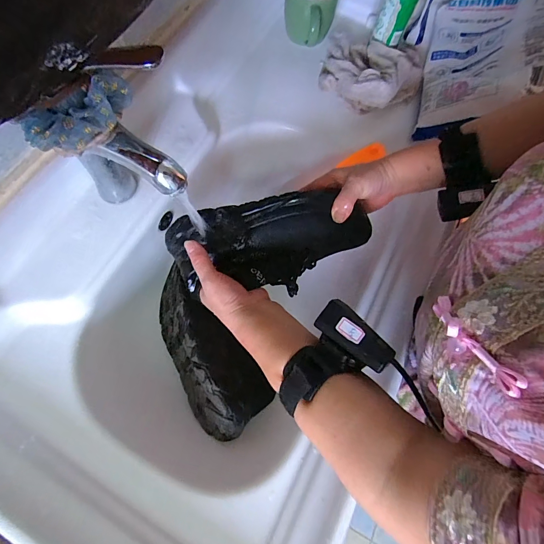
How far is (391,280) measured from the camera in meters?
0.442

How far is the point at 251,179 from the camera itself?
0.576 meters

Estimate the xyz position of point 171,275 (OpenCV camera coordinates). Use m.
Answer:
(-0.143, 0.002, 0.483)

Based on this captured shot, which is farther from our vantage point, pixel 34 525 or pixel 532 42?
pixel 532 42

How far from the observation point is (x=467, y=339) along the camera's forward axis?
0.660ft

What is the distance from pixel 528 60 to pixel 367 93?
202mm

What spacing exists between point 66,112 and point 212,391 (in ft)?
1.049

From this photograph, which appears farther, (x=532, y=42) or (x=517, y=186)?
(x=532, y=42)

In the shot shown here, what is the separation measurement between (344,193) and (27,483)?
43.7 cm

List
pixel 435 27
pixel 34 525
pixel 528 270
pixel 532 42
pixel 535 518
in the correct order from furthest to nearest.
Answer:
pixel 435 27, pixel 532 42, pixel 34 525, pixel 528 270, pixel 535 518

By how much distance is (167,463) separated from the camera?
1.272 ft

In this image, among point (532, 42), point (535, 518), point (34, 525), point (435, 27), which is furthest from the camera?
point (435, 27)

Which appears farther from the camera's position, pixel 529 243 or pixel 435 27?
pixel 435 27

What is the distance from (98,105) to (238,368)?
32.3 centimetres

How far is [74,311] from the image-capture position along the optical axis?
0.401 metres

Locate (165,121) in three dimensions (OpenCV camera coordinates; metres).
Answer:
(-0.155, -0.219, 0.470)

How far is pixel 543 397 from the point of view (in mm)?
166

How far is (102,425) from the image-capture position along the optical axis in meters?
0.390

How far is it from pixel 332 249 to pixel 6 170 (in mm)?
377

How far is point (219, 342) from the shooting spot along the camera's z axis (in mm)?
437

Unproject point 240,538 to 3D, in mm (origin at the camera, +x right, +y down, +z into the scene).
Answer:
(-32, 259, 361)

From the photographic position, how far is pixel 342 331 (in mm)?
312

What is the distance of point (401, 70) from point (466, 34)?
0.137 m
